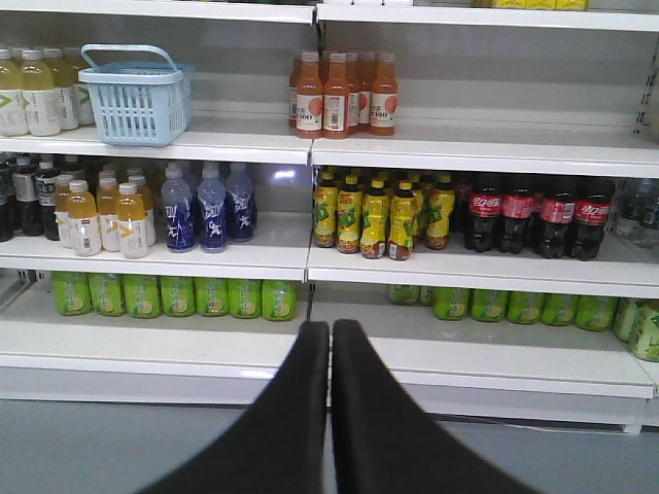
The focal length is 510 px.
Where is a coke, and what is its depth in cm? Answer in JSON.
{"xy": [486, 195], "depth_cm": 131.5}
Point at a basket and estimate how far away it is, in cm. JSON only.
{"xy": [140, 98], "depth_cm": 107.5}
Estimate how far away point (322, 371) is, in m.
0.093
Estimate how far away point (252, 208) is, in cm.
143.0
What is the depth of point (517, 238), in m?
1.351
